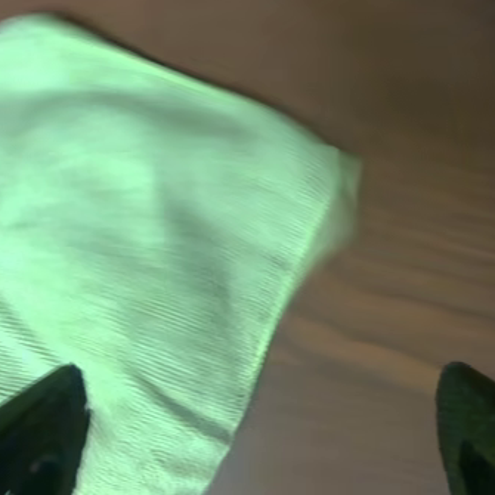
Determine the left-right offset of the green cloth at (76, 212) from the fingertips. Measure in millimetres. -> 88 millimeters left
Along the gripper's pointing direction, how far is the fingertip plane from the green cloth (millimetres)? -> 143 millimeters
